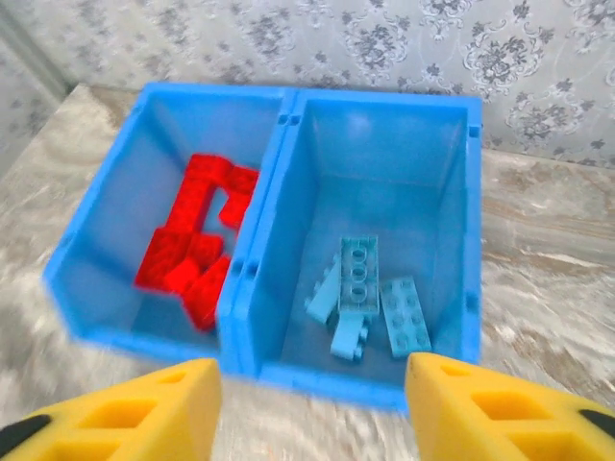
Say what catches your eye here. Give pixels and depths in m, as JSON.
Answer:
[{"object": "red legos", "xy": [197, 254], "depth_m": 0.372}, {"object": "tray", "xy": [288, 100], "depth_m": 0.323}]

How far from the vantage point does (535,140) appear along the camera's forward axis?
1.310ft

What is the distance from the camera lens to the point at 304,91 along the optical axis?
32.7 cm

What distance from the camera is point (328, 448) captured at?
0.978 feet

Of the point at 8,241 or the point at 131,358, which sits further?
the point at 8,241

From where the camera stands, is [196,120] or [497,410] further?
[196,120]

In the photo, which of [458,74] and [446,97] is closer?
[446,97]

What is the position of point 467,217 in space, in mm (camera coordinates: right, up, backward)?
(107, 9, -253)

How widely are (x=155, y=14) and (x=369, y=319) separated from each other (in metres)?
0.40

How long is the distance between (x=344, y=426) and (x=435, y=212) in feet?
0.71

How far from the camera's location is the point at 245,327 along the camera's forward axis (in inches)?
9.69

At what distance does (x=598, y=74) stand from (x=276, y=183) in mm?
290

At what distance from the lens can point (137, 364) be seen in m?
0.35

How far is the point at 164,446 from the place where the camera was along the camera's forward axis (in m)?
0.06

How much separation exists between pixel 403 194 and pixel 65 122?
18.50 inches

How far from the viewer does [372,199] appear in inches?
15.47

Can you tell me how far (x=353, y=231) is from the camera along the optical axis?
0.38 meters

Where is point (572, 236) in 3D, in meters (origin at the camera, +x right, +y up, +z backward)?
(0.250, -0.006, -0.353)
